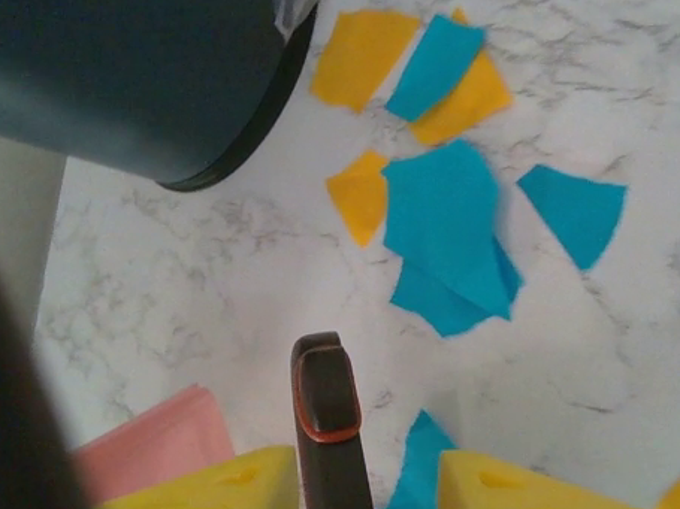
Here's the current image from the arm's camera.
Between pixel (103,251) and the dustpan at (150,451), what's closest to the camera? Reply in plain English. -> Closer: the dustpan at (150,451)
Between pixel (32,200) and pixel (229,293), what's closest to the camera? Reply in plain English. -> Closer: pixel (229,293)
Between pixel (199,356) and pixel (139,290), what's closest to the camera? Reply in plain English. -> Closer: pixel (199,356)
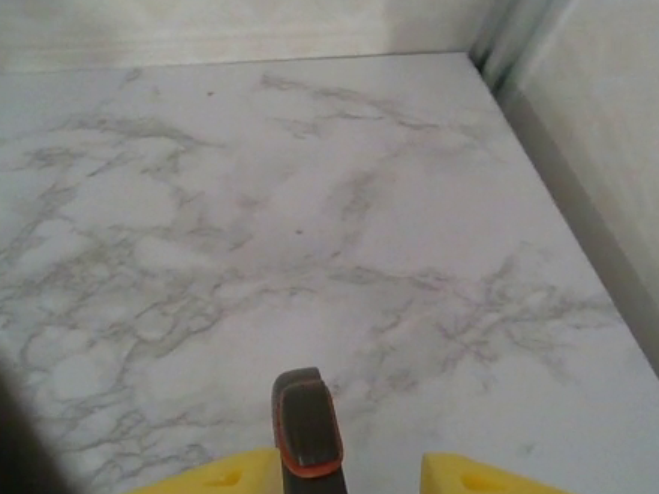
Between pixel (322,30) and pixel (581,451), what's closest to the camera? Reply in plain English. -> Closer: pixel (581,451)
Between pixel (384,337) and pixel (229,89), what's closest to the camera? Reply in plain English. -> Closer: pixel (384,337)
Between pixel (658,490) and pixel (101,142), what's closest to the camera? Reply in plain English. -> Closer: pixel (658,490)
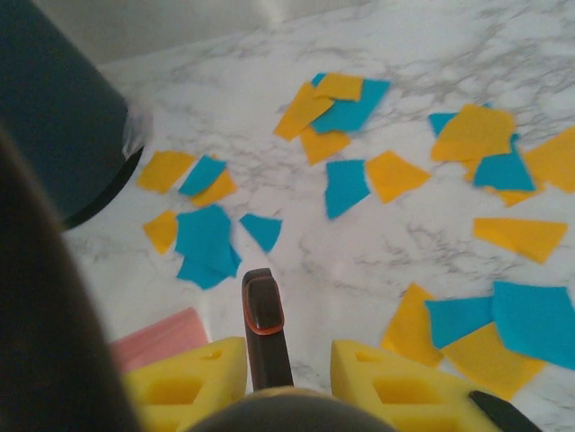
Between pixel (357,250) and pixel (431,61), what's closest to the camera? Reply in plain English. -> Closer: pixel (357,250)
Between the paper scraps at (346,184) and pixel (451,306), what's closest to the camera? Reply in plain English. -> Closer: pixel (451,306)
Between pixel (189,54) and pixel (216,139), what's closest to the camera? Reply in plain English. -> Closer: pixel (216,139)
